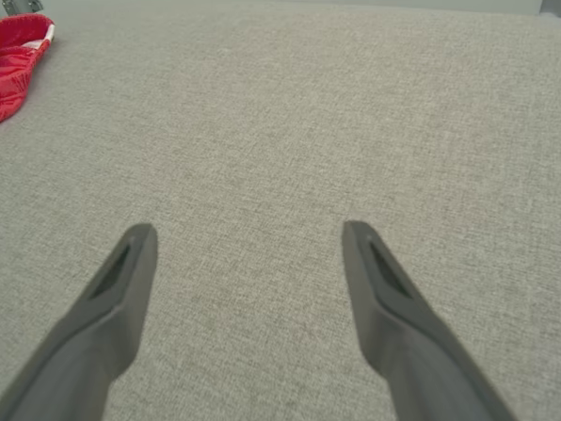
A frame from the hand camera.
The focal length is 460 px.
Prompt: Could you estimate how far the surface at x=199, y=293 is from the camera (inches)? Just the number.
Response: 8

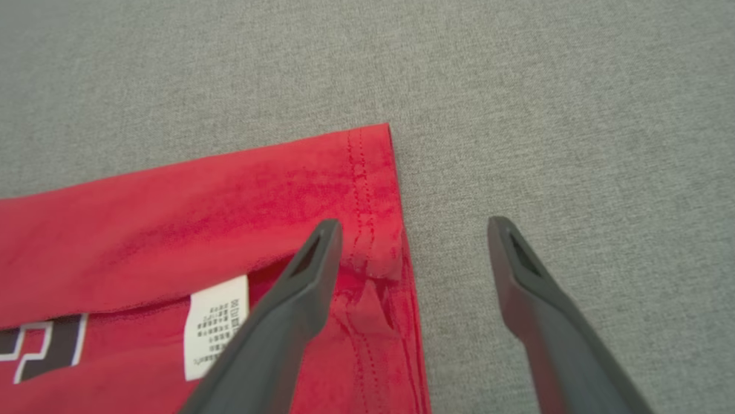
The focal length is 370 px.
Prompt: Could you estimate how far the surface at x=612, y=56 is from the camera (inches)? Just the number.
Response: 7

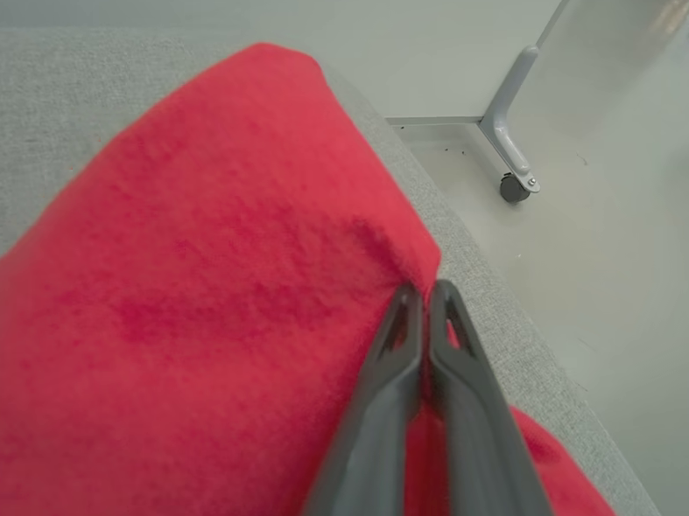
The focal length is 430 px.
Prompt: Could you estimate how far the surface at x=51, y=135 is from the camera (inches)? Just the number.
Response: 9

